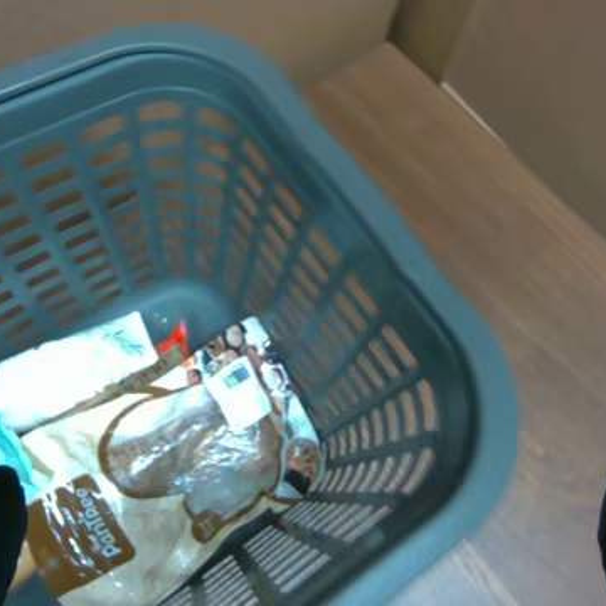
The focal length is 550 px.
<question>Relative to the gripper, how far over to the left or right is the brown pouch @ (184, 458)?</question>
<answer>From here, 9.0 cm to the left.</answer>
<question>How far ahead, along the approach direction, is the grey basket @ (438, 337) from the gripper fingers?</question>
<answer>Roughly 14.4 cm.</answer>
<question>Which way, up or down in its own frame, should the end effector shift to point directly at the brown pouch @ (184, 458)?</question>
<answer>It's down in the gripper's frame.</answer>
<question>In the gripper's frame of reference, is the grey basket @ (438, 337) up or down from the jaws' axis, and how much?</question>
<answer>Move 4.9 cm down.</answer>
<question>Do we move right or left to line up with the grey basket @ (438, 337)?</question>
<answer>Right, that's it.</answer>
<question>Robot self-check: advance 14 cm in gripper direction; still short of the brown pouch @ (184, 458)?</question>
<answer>yep</answer>
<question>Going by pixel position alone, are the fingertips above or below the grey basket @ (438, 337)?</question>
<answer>The fingertips appear below the grey basket @ (438, 337) in the picture.</answer>
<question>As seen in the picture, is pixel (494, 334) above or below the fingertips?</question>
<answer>Pixel (494, 334) appears above the fingertips in the picture.</answer>
